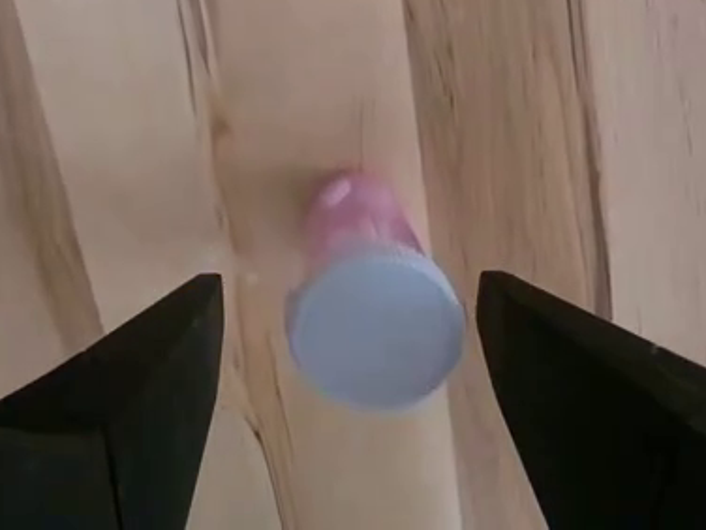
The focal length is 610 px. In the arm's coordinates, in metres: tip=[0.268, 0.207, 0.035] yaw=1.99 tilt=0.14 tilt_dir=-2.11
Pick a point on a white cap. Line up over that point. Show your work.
White cap: at (374, 316)
Where the gripper would land: (362, 292)
Error right in the picture ≈ 0.001 m
Error up in the picture ≈ 0.004 m
Picture right, in the arm's axes = (cos(yaw), sin(yaw)) = (cos(1.99), sin(1.99)) = (-0.407, 0.913)
Picture up, in the arm's axes = (-sin(yaw), cos(yaw)) = (-0.913, -0.407)
Move = error right · picture right + error up · picture up = 0.001 · (-0.407, 0.913) + 0.004 · (-0.913, -0.407) = (-0.004, -0.001) m
New position = tip + move = (0.268, 0.207) + (-0.004, -0.001) = (0.264, 0.206) m
Length of the move = √((-0.004)² + (-0.001)²) = 0.004 m
Lined up before moving (within 0.02 m)? 0.004 < 0.02, so yes
